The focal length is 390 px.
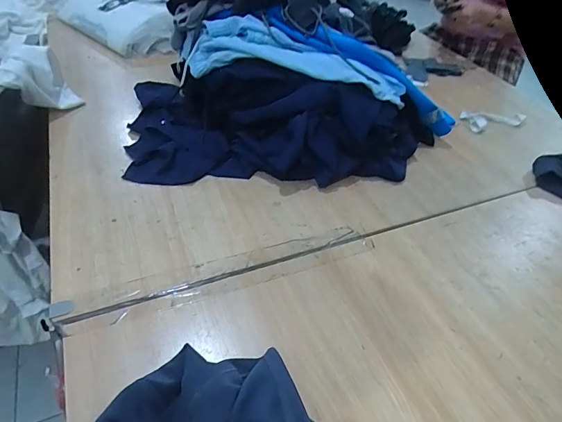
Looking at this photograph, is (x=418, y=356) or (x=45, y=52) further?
(x=45, y=52)

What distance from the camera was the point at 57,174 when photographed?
0.70 m

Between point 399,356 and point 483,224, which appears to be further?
point 483,224

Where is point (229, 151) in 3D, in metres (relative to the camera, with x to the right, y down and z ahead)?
(-0.099, -0.113, 0.743)

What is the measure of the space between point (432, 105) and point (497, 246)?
1.051 ft

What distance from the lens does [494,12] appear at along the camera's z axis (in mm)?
1088

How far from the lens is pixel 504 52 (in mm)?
1204

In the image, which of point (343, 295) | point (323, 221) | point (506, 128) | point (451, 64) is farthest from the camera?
point (451, 64)

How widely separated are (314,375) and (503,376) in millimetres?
235

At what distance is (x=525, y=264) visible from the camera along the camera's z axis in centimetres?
61.3

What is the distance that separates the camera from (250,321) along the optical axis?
1.663ft

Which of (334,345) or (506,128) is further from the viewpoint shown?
(506,128)

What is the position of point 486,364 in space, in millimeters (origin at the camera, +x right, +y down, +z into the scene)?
(257, 193, 487)

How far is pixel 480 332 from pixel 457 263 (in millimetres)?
120

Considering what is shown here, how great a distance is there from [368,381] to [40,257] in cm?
79.0

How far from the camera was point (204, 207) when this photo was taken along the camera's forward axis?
2.142 feet

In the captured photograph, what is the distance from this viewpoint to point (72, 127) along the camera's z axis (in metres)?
0.81

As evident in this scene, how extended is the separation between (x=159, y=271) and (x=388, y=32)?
1.03 meters

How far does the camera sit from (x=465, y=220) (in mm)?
677

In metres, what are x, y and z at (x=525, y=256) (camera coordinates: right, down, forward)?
(0.393, 0.073, 0.625)

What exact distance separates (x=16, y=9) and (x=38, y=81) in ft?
2.17

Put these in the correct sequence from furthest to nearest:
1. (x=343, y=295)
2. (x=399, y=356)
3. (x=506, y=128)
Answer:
1. (x=506, y=128)
2. (x=343, y=295)
3. (x=399, y=356)

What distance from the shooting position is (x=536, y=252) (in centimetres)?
63.6
